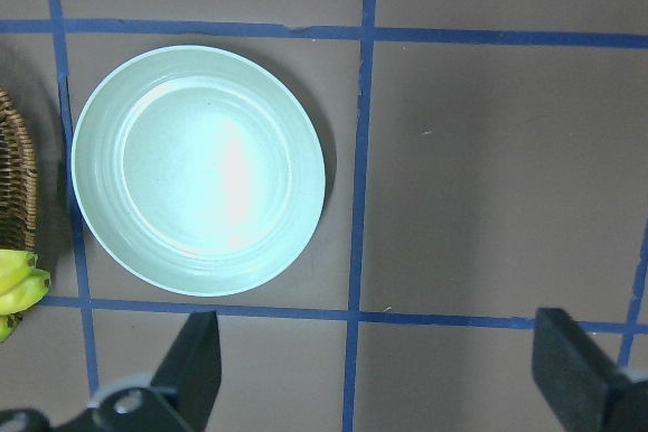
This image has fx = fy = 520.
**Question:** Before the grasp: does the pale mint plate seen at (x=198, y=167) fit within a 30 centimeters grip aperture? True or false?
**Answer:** true

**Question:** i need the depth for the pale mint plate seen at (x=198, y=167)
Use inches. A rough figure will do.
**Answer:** 16 inches

